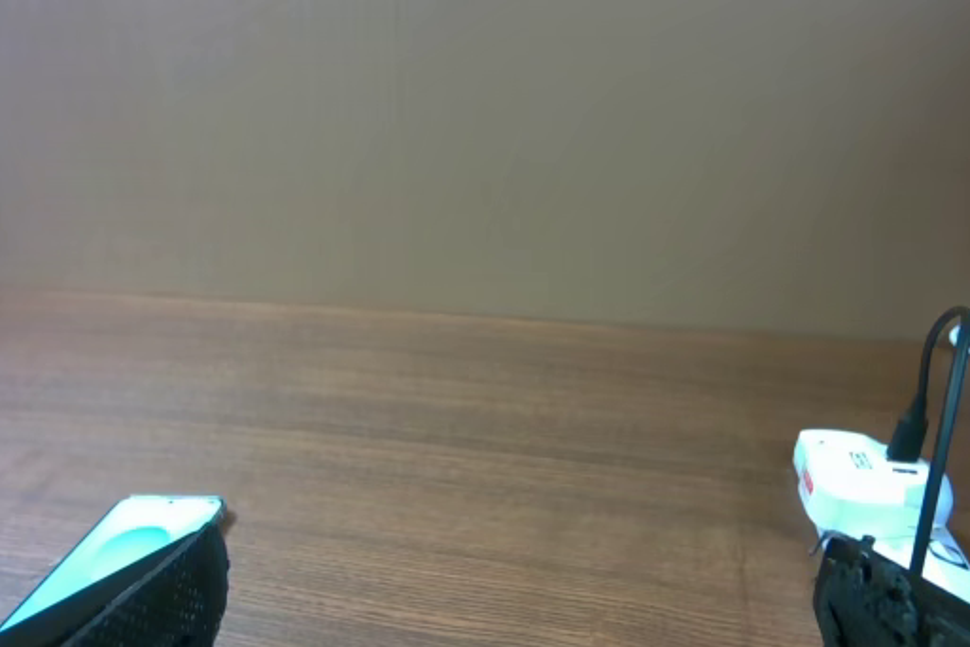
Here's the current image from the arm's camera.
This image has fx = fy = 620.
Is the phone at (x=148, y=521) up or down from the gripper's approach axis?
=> It's down.
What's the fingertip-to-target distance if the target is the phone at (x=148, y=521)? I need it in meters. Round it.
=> Distance is 0.35 m.
